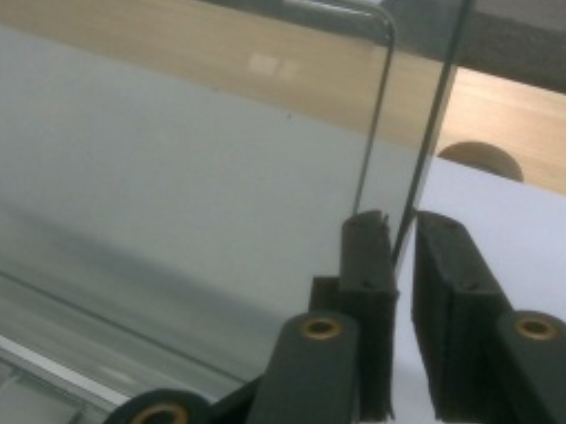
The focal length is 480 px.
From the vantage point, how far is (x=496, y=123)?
260 millimetres

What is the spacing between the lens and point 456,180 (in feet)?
0.719

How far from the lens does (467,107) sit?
0.269 m

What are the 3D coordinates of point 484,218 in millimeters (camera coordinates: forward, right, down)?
(206, 91, 3)

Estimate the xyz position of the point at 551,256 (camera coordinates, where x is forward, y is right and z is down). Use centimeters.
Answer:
(19.0, 11.4, 1.9)

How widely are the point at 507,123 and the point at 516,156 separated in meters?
0.046

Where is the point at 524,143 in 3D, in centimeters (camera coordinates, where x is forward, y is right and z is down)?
(24.9, 13.2, -3.8)

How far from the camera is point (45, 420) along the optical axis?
0.176 m

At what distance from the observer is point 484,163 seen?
0.222 metres

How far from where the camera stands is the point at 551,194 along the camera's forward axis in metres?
0.206

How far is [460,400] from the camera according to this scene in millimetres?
73

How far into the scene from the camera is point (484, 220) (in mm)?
205

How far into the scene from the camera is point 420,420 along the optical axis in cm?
16.9
